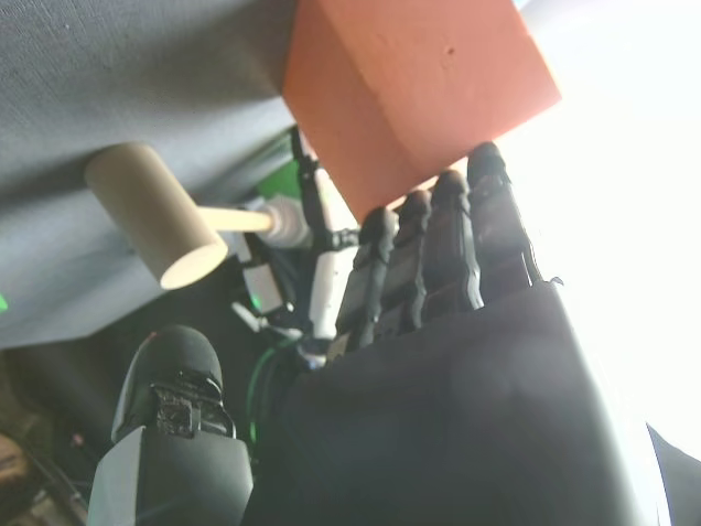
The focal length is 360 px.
Query: Camera distance of pixel x=140, y=244?
Result: 19.1 cm
Query: Camera distance of pixel x=427, y=31?
Result: 17.1 cm
Query: Camera distance of pixel x=154, y=185?
Result: 19.8 cm
Query: Camera distance of pixel x=25, y=38?
Result: 11.8 cm
Query: Camera distance of pixel x=510, y=50?
Result: 17.8 cm
Query: Camera distance of pixel x=342, y=87?
Result: 18.5 cm
